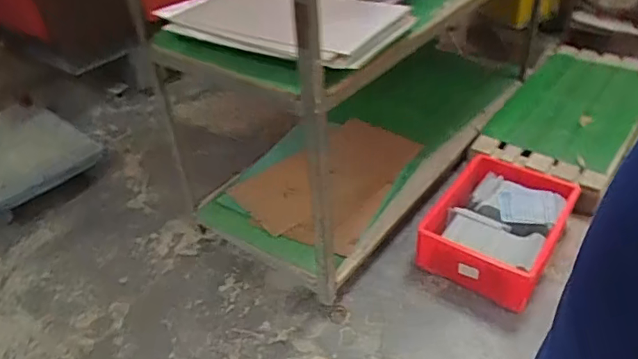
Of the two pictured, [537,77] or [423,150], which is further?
[537,77]

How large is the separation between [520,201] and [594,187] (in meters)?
0.310

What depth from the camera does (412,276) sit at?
1.555m

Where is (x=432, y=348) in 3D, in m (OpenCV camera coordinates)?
(0.318, 0.473, 1.386)

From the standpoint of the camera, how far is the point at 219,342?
142.3 centimetres

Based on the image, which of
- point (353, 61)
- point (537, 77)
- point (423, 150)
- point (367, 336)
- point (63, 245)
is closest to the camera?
point (353, 61)

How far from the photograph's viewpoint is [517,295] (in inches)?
59.24

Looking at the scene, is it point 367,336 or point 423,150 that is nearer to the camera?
point 367,336

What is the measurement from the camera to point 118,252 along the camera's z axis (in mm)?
1653

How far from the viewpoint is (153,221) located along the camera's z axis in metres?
1.715

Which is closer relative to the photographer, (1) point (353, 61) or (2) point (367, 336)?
(1) point (353, 61)

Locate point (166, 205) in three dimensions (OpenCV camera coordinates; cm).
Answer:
(-52.5, 8.9, 170.0)

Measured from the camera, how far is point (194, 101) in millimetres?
2081

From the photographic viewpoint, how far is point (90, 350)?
1.365m

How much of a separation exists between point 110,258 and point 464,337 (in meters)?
1.157

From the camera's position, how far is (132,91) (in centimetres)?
201.5

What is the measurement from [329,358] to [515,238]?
67.5 cm

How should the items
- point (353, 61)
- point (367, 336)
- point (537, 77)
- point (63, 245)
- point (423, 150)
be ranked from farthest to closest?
point (537, 77), point (423, 150), point (63, 245), point (367, 336), point (353, 61)

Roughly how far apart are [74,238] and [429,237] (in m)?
1.183

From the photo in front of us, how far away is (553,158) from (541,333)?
71.4 centimetres

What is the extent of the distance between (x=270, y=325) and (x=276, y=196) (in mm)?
422

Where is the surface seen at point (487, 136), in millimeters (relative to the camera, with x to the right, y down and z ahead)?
(653, -168, 1920)

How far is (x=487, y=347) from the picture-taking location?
1.371 metres
